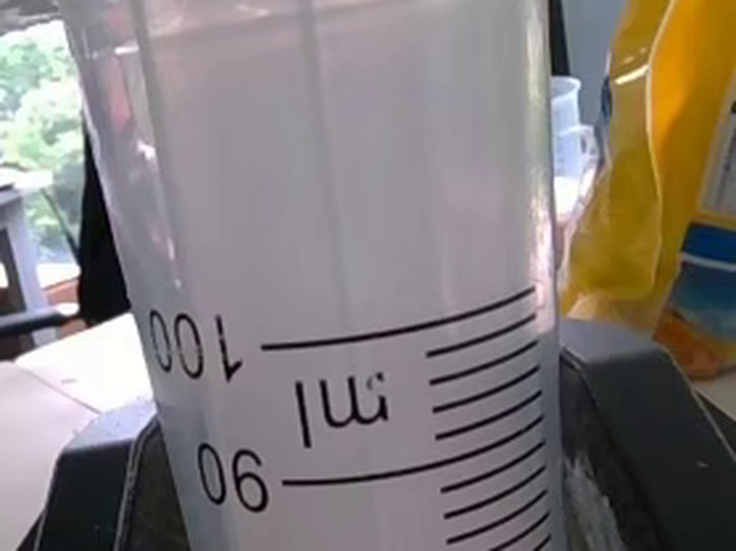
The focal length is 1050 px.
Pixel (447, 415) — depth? 7.2 cm
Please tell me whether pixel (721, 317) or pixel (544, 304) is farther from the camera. pixel (721, 317)
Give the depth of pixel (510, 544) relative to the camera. 7.7 cm
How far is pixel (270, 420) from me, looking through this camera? 7.2 cm
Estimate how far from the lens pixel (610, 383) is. 7.9 cm
